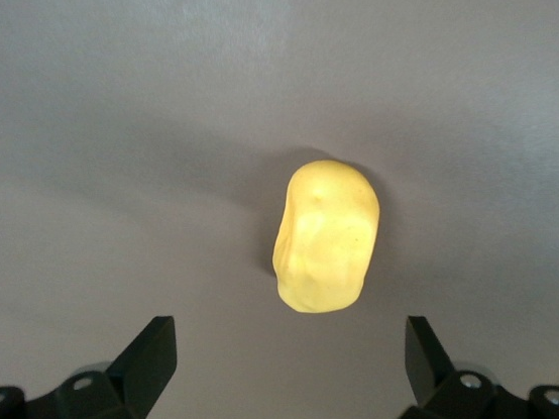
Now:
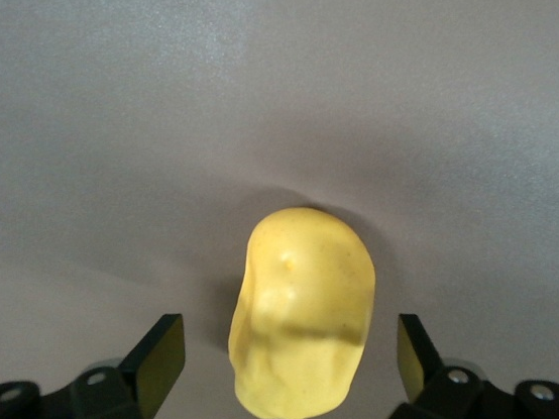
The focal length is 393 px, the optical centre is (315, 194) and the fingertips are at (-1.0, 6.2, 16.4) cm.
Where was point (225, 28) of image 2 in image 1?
[272, 30]
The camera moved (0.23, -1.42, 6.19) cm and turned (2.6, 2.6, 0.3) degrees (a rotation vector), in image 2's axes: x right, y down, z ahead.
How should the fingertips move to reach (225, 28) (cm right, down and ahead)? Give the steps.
In image 1: (272, 30)
Lens distortion: small
With the camera's turn undone = (272, 30) rotated by (-2.6, -2.6, -0.3) degrees = (254, 50)
Shift in x = 254 - 225 = 29 px
Pixels from centre = 254 - 315 = -61 px
Depth = (focal length * move right - pixels from centre * move ahead) / shift = (393 * 0.23 - (-61) * 6.19) / 29 = (90.39 - (-377.59)) / 29 = 467.98 / 29 = 16.1 cm
Right of the camera = (x - centre x) * depth / focal length = (225 - 315) * 16.1 / 393 = -3.7 cm
Down from the camera = (y - centre y) * depth / focal length = (28 - 194) * 16.1 / 393 = -6.8 cm
From the fingertips = (right, down, depth) - fingertips = (-3.7, -6.8, 16.1) - (-1.0, 6.2, 16.4) = (-2.7, -13.0, -0.3) cm
If I closed now, would that point be between the fingertips? no
